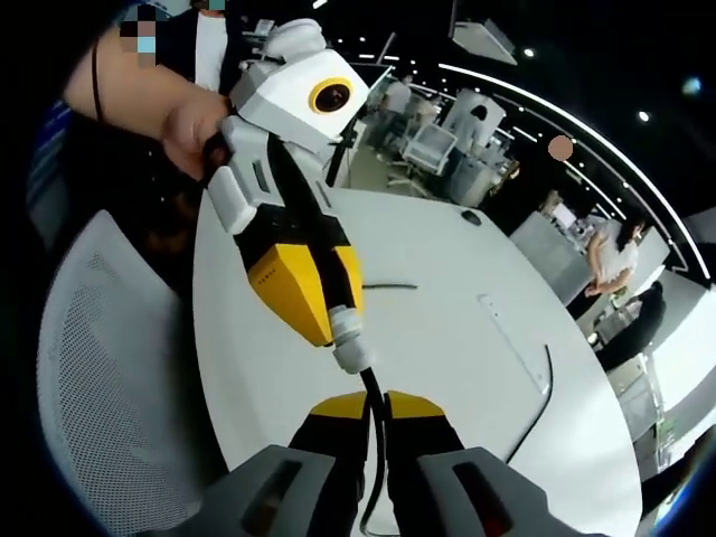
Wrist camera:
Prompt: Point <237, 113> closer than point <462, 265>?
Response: yes

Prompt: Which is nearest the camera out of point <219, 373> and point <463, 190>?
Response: point <219, 373>

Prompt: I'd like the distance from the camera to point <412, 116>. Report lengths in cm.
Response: 299.6

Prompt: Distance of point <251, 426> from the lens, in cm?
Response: 20.3

